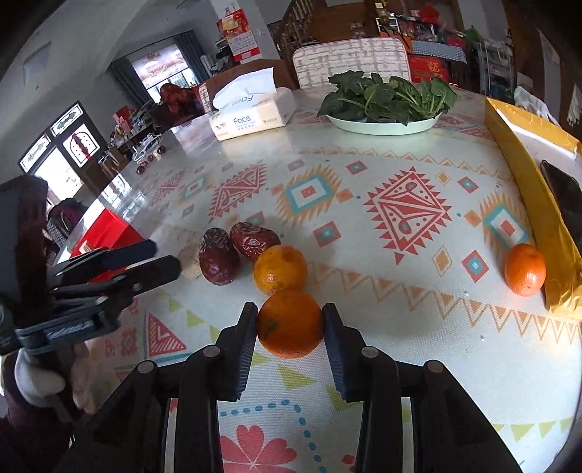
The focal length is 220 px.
Query: Tell me if point (264, 274) is beyond 200mm from the camera.
A. No B. Yes
Result: A
Query: What's the camera's distance to point (248, 400)?
A. 110mm B. 39mm C. 23mm D. 65mm
Result: A
Query: Could you estimate how much farther point (227, 144) is from the camera than point (351, 421)?
A. 276mm B. 158mm C. 90mm D. 52mm
Result: A
